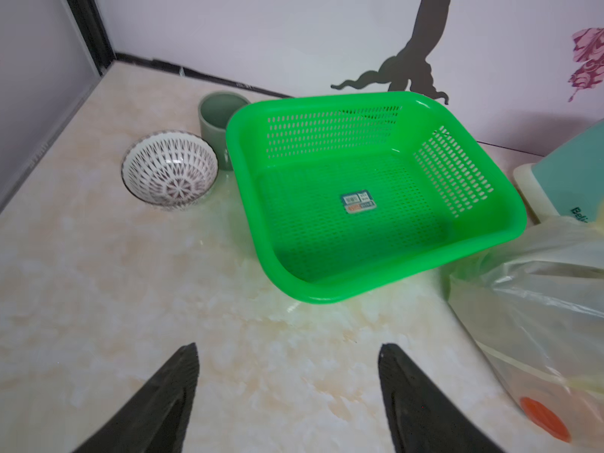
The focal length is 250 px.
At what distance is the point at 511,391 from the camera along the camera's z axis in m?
0.324

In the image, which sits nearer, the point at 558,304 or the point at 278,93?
the point at 558,304

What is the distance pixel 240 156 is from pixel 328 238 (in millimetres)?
166

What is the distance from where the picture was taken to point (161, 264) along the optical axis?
307 millimetres

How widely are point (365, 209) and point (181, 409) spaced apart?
0.371 m

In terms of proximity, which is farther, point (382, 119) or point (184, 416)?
point (382, 119)

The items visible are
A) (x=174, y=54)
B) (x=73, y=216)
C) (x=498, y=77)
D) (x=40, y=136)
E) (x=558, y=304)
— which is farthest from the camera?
(x=498, y=77)

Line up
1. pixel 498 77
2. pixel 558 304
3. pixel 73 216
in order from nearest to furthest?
pixel 558 304 < pixel 73 216 < pixel 498 77

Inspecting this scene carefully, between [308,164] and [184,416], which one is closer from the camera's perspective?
[184,416]

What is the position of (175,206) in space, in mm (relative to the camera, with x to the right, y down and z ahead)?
(-150, -23, 289)

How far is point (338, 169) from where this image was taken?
0.443m

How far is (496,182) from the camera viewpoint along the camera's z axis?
38.2cm

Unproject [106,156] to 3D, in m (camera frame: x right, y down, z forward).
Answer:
(-0.294, -0.098, 0.356)

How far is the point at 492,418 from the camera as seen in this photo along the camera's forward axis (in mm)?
317

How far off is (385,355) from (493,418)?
0.338 metres

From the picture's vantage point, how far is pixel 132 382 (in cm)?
25.1

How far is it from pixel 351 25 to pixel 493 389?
545 mm

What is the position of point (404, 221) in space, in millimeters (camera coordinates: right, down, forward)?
(163, -8, 420)

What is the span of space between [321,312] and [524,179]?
0.480 metres

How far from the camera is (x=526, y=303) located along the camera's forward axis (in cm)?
28.6

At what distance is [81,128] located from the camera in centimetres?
36.9

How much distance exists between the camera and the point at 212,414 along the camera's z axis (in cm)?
25.6

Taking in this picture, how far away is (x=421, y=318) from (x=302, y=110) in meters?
0.313
